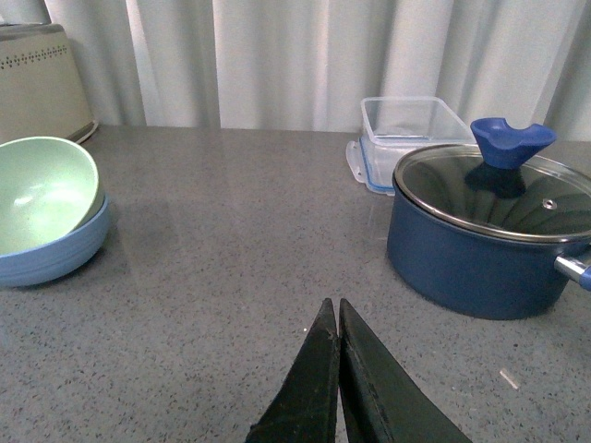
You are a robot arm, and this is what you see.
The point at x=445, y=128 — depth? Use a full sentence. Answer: Judging by eye, the point at x=445, y=128 is 22.8 inches from the camera.
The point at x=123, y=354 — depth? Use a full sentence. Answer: Judging by eye, the point at x=123, y=354 is 10.9 inches from the camera.
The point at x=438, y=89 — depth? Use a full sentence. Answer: Judging by eye, the point at x=438, y=89 is 26.3 inches from the camera.
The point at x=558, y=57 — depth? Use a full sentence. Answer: Judging by eye, the point at x=558, y=57 is 23.9 inches from the camera.
